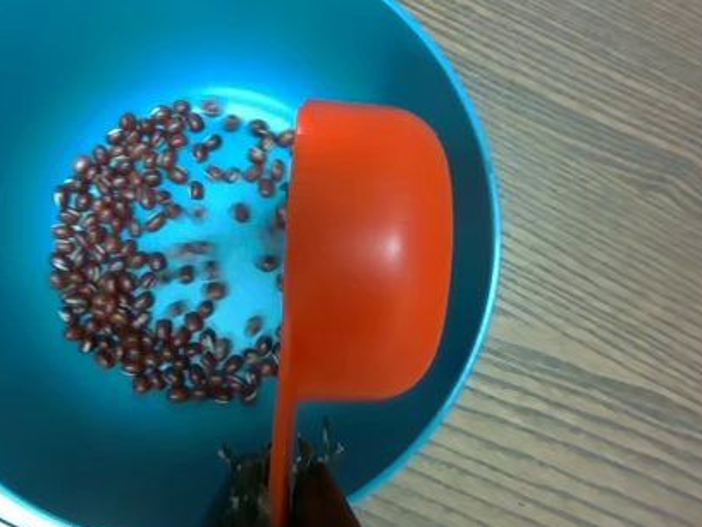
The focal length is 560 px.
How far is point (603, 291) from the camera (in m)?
0.251
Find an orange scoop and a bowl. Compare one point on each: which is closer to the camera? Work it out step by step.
Orange scoop: pixel (369, 204), depth: about 8.7 cm
Bowl: pixel (78, 47), depth: about 17.3 cm
Compare the depths: 8.7 < 17.3
Closer to the camera: orange scoop
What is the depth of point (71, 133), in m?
0.197
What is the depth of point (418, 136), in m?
0.094
